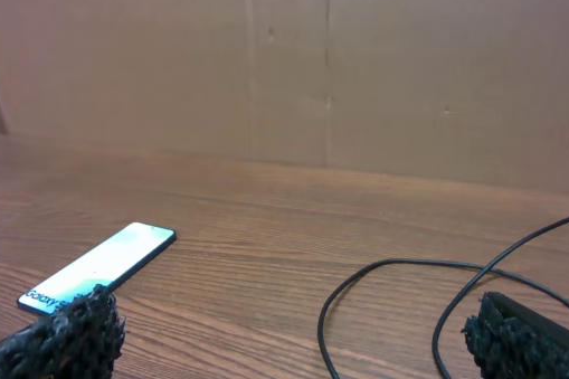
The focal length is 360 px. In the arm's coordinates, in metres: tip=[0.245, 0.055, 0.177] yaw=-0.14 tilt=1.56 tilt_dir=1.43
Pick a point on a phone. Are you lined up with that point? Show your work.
Phone: pixel (113, 261)
Going straight down, the gripper lands: below the picture
Error right in the picture ≈ -0.218 m
Error up in the picture ≈ 0.257 m
Picture right, in the arm's axes = (cos(yaw), sin(yaw)) = (cos(-0.14), sin(-0.14)) = (0.990, -0.140)
Picture up, in the arm's axes = (-sin(yaw), cos(yaw)) = (0.140, 0.990)
Move = error right · picture right + error up · picture up = -0.218 · (0.990, -0.140) + 0.257 · (0.140, 0.990) = (-0.180, 0.285) m
New position = tip + move = (0.245, 0.055) + (-0.180, 0.285) = (0.065, 0.340) m
Distance to move = √((-0.180)² + 0.285²) = 0.337 m
Lined up (within 0.02 m)? 0.337 ≥ 0.02, so no
